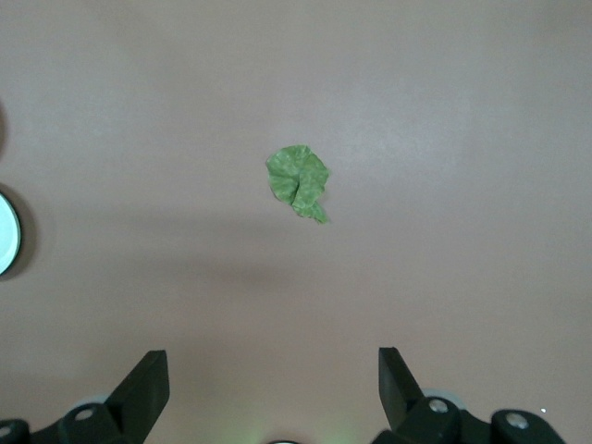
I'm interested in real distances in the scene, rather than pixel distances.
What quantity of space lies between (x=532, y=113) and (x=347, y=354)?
0.533m

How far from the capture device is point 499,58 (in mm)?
585

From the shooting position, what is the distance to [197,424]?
28.14 inches

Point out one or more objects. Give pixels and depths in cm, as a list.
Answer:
- lettuce (298, 181): 63.0 cm

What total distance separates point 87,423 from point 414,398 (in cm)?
9.7

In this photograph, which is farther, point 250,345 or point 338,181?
point 250,345

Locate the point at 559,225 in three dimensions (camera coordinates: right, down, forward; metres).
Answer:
(0.456, 0.003, 0.619)

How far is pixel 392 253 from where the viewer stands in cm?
64.3

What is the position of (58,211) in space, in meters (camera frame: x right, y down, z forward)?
(-0.447, -0.023, 0.661)

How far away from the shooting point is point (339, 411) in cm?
69.4

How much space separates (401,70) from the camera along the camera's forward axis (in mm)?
595

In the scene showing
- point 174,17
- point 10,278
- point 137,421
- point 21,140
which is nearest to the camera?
point 137,421

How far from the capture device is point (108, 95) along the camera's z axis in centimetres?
62.5

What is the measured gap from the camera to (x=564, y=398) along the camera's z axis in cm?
66.7

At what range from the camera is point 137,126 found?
63.0cm

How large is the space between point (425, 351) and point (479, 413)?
16.7 centimetres

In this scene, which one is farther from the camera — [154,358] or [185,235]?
[185,235]

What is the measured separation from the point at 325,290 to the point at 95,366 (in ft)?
1.587
